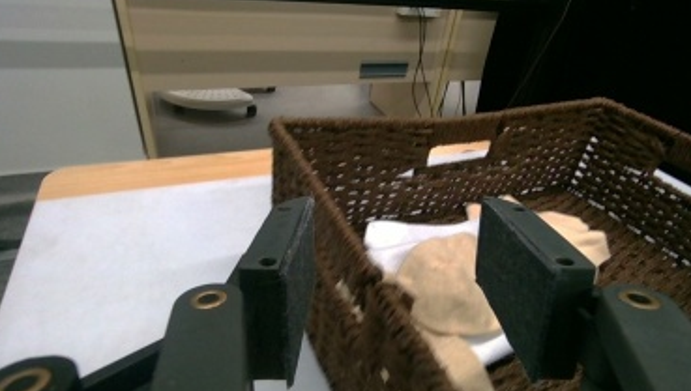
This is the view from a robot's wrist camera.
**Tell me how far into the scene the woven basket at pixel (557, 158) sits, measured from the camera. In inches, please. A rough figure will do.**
Approximately 18in.

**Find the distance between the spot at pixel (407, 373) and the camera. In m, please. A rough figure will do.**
0.16m.

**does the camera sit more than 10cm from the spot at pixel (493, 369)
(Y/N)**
Y

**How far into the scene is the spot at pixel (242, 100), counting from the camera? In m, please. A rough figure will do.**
About 1.96m.

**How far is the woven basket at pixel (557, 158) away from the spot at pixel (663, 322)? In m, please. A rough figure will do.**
0.45m

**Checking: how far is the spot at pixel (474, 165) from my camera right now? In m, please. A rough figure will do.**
About 0.42m from the camera.

